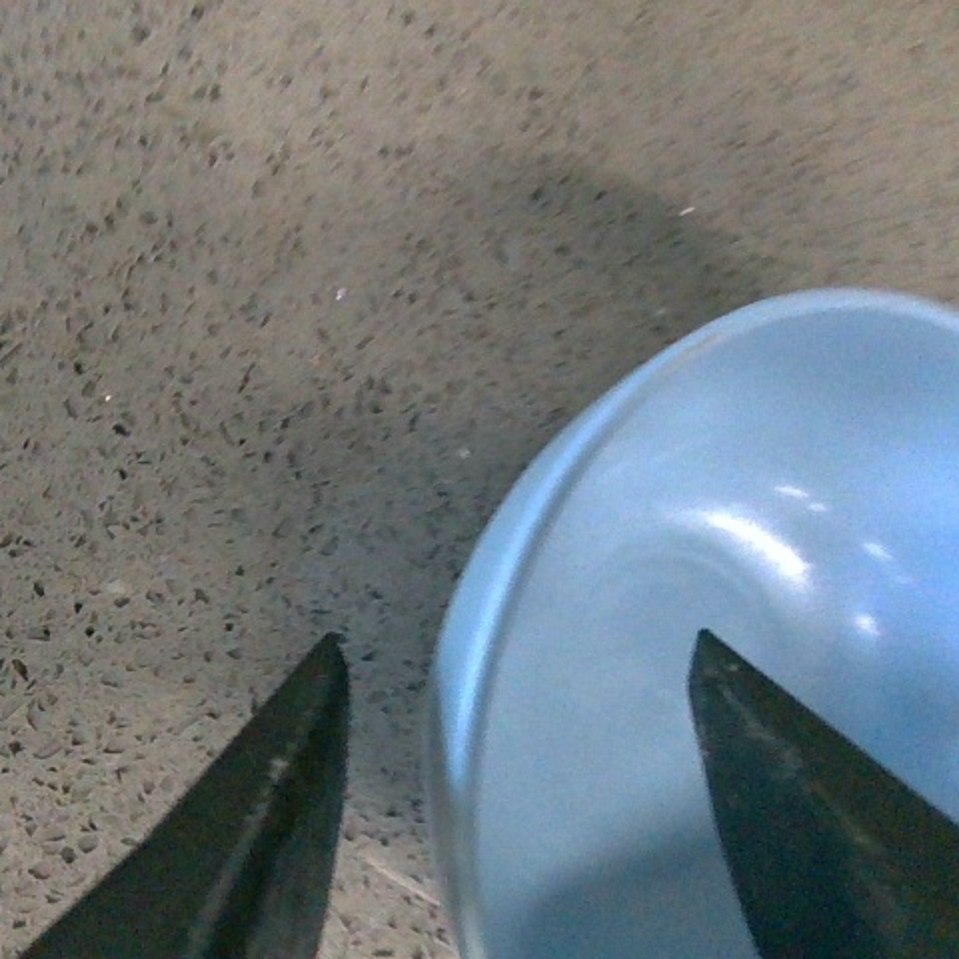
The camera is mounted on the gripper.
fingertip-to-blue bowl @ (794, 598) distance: 9.2 cm
